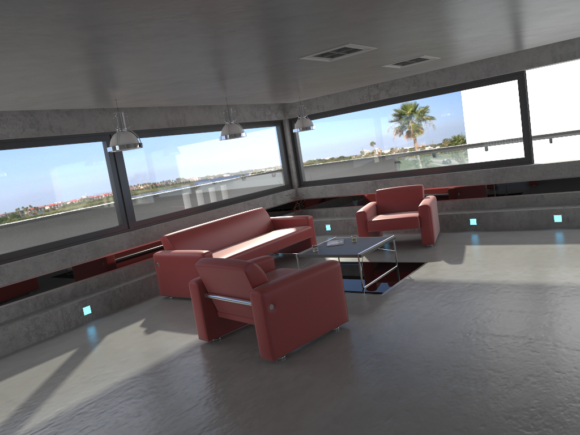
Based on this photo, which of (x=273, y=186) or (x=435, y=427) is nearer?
(x=435, y=427)

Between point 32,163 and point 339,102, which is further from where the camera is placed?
point 339,102

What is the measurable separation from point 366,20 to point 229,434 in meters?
3.08

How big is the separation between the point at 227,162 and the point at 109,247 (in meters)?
3.03

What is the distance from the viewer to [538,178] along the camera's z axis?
802 centimetres

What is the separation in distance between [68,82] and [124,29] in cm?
156

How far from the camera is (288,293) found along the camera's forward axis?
14.4 feet

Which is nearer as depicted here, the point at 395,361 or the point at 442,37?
the point at 395,361

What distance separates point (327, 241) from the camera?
7210 mm

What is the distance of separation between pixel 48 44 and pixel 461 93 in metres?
7.21

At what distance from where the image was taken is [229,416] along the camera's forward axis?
11.7ft

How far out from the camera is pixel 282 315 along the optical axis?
435 centimetres

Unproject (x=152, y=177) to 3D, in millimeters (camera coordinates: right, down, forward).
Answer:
(-2209, -649, 8044)

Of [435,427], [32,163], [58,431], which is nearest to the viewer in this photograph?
[435,427]

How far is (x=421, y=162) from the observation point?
30.6 feet

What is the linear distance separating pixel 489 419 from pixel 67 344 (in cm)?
463

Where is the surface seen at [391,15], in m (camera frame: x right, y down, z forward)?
(0.75, -1.48, 3.68)

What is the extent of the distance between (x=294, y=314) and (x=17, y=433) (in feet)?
7.65

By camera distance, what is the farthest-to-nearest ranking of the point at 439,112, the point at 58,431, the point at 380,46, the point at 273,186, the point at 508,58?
the point at 273,186
the point at 439,112
the point at 508,58
the point at 380,46
the point at 58,431

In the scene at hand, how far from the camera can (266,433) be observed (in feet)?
10.7

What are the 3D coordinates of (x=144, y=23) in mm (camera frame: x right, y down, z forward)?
(-850, -1135, 2940)

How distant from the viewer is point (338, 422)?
3269 mm

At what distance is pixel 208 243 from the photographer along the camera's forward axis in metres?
7.55
